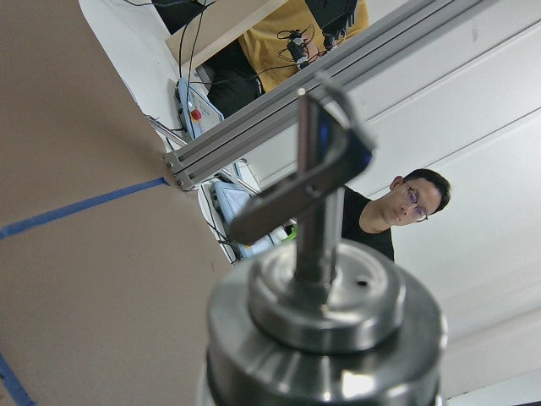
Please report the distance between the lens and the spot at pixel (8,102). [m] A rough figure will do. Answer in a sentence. The scene depth at the spot at pixel (8,102) is 0.41 metres.
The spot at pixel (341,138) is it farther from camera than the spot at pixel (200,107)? no
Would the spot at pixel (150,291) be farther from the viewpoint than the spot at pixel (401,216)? no
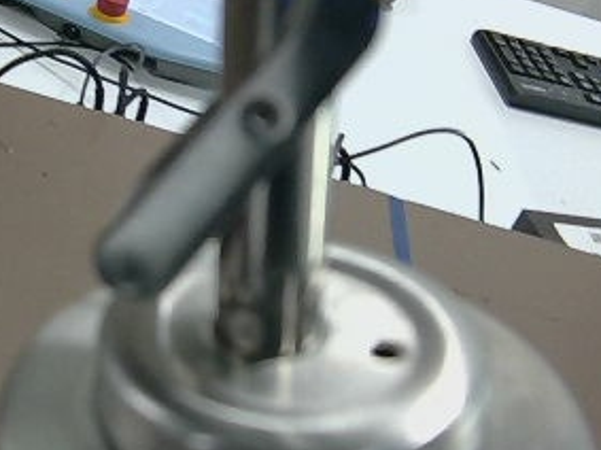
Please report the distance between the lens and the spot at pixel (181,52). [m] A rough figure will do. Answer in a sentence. The scene depth at the spot at pixel (181,52) is 0.83 metres.
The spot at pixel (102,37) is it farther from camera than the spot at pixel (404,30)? no
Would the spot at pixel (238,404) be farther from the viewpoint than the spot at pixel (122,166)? no
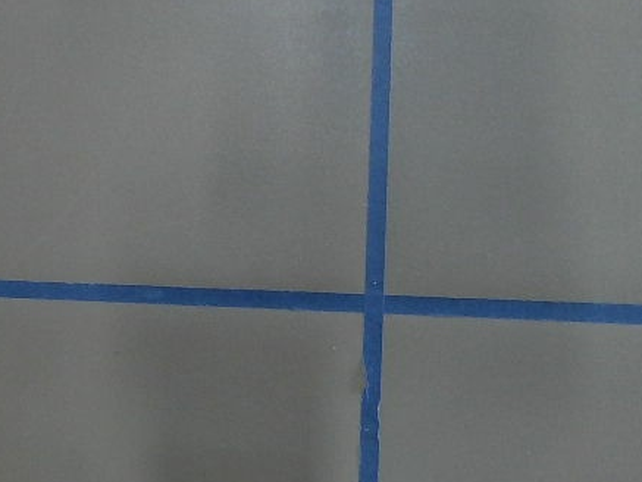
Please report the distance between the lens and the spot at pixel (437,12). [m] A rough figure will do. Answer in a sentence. The scene depth at the spot at pixel (437,12) is 0.38 metres.
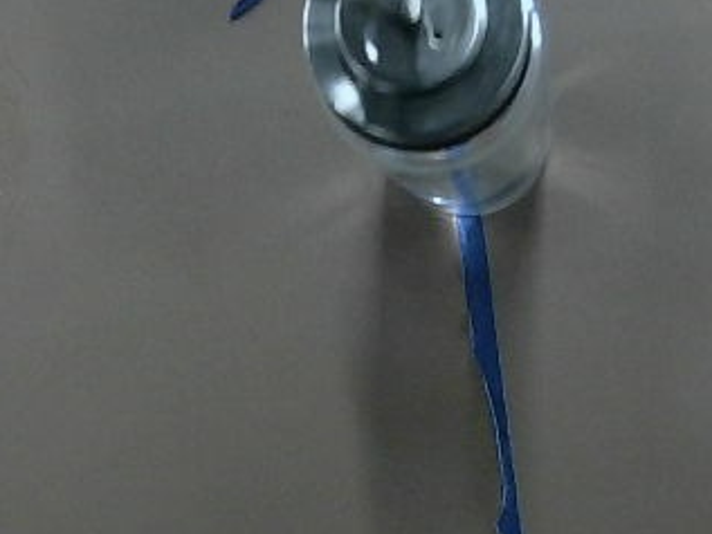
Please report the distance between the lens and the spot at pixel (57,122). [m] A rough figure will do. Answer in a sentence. The scene depth at the spot at pixel (57,122) is 0.42 metres.
